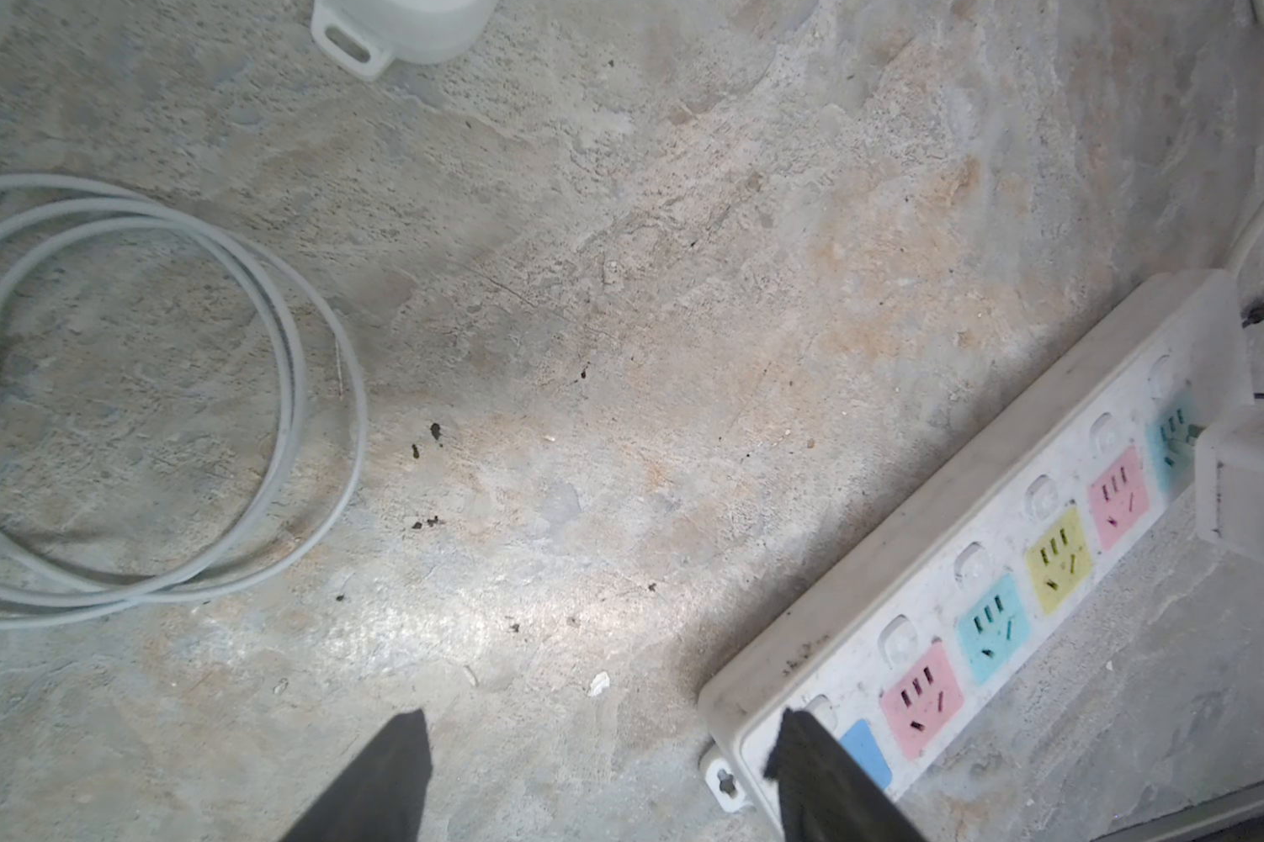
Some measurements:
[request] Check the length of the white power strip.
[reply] 0.308 m
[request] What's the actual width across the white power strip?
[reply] 0.085 m
